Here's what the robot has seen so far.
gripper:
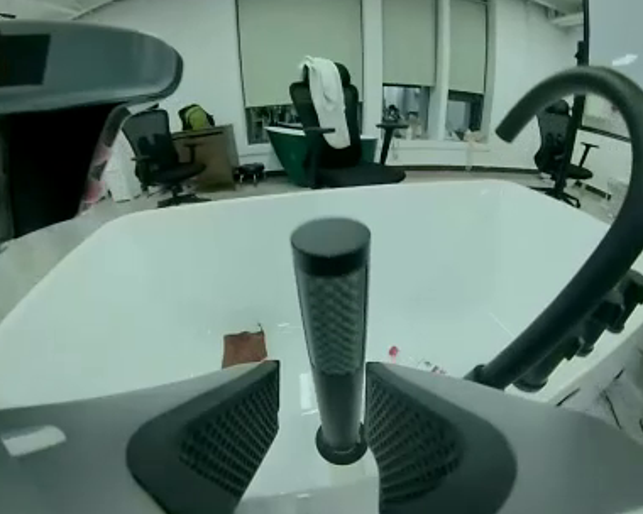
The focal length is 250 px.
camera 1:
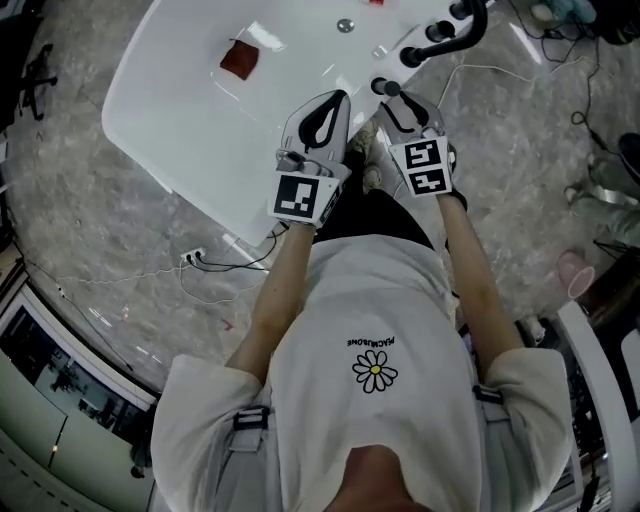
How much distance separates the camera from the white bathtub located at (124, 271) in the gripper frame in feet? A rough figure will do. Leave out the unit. 2
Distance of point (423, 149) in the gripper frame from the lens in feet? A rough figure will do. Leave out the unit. 10
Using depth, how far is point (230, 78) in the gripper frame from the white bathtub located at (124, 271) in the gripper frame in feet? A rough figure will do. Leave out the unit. 10
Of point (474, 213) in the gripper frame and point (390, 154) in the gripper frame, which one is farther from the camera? point (390, 154) in the gripper frame
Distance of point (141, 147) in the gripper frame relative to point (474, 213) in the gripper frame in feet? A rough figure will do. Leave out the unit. 9
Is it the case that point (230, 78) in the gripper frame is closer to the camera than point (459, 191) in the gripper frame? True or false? false
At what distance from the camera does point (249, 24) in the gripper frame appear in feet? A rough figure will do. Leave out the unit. 8
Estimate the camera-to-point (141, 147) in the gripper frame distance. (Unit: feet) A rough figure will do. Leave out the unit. 6
